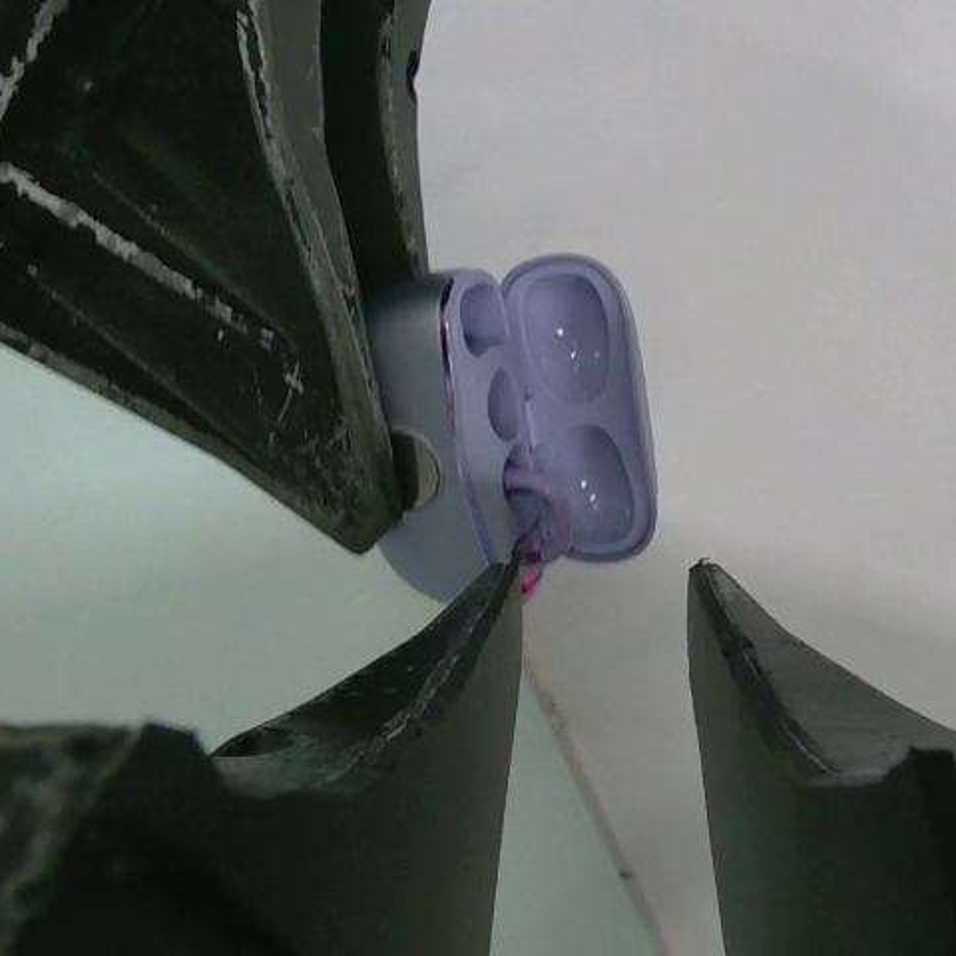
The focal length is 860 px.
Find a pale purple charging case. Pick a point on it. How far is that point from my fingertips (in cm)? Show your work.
Where the fingertips would meet: pixel (603, 580), depth ~ 14.9 cm
Pale purple charging case: pixel (508, 357), depth ~ 15.6 cm
Forward = object depth - fingertip depth = 15.6 - 14.9 = 0.7 cm
Right of the fingertips ~ -1.7 cm
Down from the fingertips ~ -4.0 cm
Total distance = sqrt(forward**2 + right**2 + down**2) = sqrt(0.7**2 + (-1.7)**2 + (-4.0)**2) = 4.4 cm
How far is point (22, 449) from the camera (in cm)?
46.0
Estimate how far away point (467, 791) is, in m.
0.090
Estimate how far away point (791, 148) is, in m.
0.559
